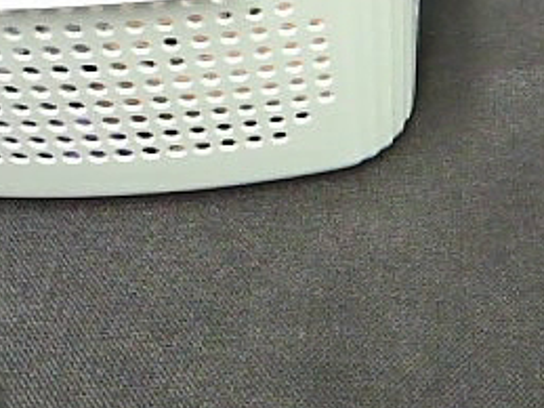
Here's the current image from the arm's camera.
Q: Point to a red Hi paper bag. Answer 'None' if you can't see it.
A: None
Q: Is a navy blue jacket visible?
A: no
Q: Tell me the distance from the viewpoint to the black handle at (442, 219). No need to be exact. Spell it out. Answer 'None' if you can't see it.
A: None
Q: Along the viewing direction, how far away is the surface at (234, 358)? No need to be exact. Spell it out.
A: forty-one centimetres
Q: Can you estimate how far the basket at (169, 59) is from the surface at (450, 120)? No need to be exact. Spell it out. Answer 'None' if you can't see it.
A: fourteen centimetres
